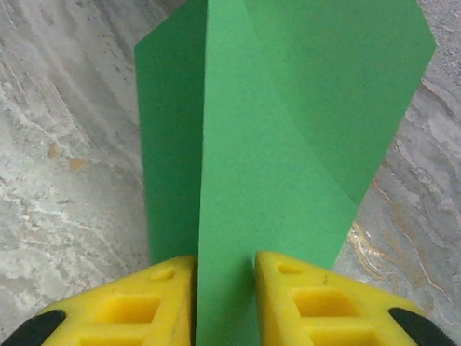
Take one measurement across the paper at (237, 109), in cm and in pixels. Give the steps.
True size ≈ 9.5 cm
Edges: (137, 62), (373, 174)
Size in pixels = √((373 − 137)² + (174 − 62)²) = 261 px
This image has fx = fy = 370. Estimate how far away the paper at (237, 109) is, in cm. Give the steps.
Depth = focal length × true size / size in pixels = 370 × 9.5 / 261 = 13.5 cm
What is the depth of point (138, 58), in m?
0.126
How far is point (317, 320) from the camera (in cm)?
6.1
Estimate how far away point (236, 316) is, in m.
0.092
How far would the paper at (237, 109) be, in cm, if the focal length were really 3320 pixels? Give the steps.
Depth = focal length × true size / size in pixels = 3320 × 9.5 / 261 = 120.8 cm
